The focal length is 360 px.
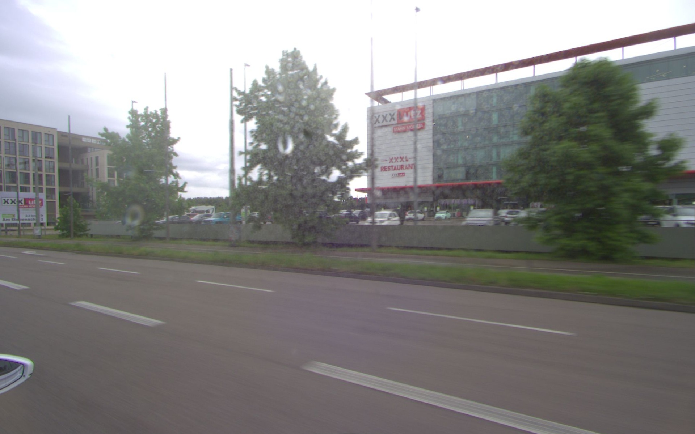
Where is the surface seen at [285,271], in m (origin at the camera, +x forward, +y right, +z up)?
(11.75, -2.06, -1.51)

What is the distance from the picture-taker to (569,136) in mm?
11086

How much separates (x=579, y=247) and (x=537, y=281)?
4523 millimetres

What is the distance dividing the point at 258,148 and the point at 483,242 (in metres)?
13.0

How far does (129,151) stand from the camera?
25.9 meters

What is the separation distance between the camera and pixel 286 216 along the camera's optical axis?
21.9 metres

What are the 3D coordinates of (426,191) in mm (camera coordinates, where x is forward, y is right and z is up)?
(75434, 16701, 6549)

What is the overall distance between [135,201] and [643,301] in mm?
30012

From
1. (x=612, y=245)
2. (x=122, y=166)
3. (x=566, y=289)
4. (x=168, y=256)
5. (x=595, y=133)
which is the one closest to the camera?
(x=566, y=289)

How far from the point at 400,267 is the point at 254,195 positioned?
1005 cm

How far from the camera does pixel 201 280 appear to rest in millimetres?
9829

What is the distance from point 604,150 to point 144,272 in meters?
15.0

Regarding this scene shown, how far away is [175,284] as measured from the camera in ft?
30.4

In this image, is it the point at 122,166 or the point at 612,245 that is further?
the point at 122,166

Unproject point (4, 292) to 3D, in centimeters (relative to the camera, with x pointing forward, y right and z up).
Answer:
(819, -792, -152)

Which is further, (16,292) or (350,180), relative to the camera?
(350,180)

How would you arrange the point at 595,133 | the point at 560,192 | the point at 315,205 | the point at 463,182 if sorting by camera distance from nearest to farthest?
the point at 595,133 → the point at 560,192 → the point at 315,205 → the point at 463,182

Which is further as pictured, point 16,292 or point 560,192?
point 560,192

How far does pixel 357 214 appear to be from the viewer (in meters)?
55.9

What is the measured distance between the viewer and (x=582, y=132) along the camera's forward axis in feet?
42.2

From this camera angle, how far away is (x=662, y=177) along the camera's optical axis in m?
10.8

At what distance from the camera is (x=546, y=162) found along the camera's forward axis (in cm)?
1171

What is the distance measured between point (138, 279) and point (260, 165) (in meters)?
9.24
